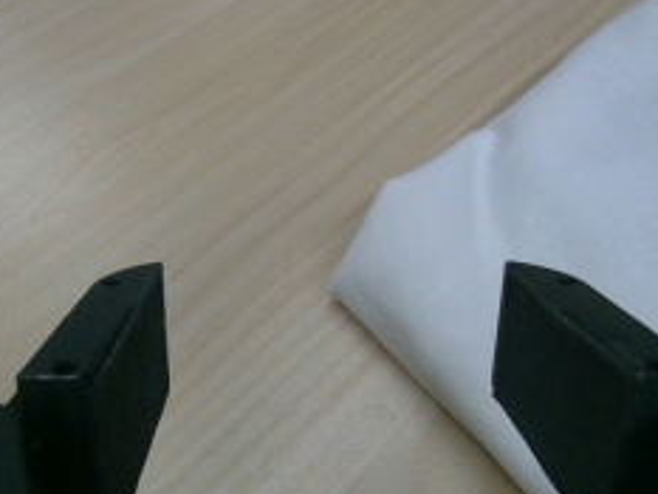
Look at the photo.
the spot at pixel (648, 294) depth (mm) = 170
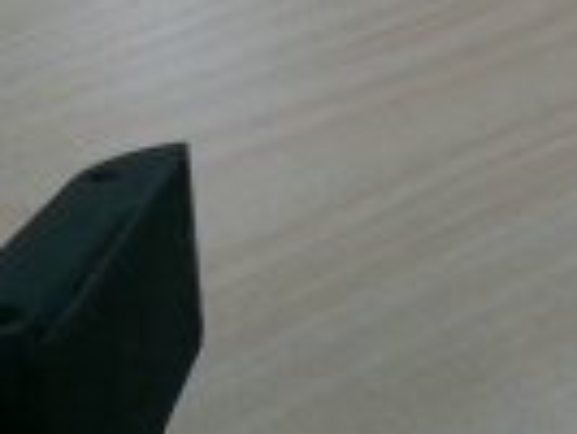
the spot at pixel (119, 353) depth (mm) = 83
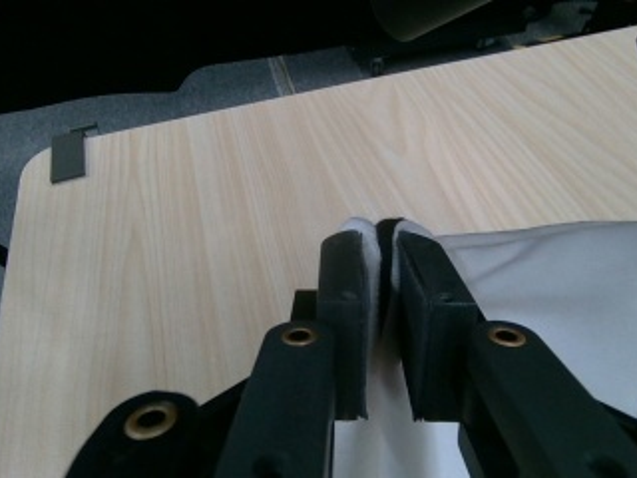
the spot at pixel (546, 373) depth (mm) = 61
